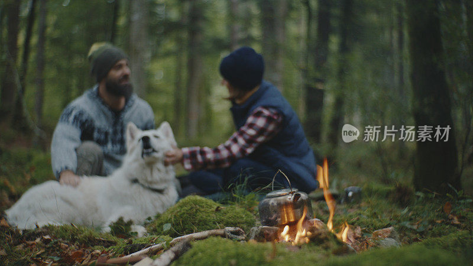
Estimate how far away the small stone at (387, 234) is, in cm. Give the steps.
Opposite edges: (372, 233), (399, 235)
Real size: about 21.8 cm
Size in the image = sqrt((399 - 372)^2 + (235 - 233)^2) = 27 px
Focal length: about 310 px
Depth = focal length * real size / size in the image = 310 * 21.8 / 27 = 250.3 cm
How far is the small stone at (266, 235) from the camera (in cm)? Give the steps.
Opposite edges: (249, 233), (278, 234)
Real size: about 20.6 cm
Size in the image = sqrt((278 - 249)^2 + (234 - 233)^2) = 29 px
Depth = focal length * real size / size in the image = 310 * 20.6 / 29 = 220.2 cm
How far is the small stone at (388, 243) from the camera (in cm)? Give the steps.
Opposite edges: (377, 244), (400, 242)
Real size: about 17.3 cm
Size in the image = sqrt((400 - 377)^2 + (244 - 242)^2) = 23 px
Depth = focal length * real size / size in the image = 310 * 17.3 / 23 = 233.2 cm
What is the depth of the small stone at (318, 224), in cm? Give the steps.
Opposite edges: (309, 220), (325, 227)
Real size: about 12.8 cm
Size in the image = sqrt((325 - 309)^2 + (227 - 220)^2) = 17 px
Depth = focal length * real size / size in the image = 310 * 12.8 / 17 = 233.4 cm
